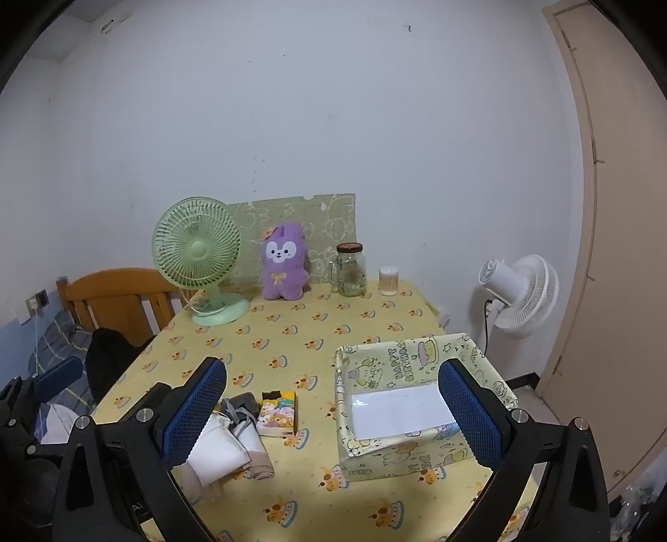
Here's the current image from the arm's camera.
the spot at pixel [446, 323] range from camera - 0.89 m.
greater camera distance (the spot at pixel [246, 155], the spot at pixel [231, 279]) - The spot at pixel [231, 279].
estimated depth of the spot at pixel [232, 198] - 0.72 m.
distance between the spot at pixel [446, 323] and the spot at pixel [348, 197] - 0.58 m.
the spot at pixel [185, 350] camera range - 0.50 m.
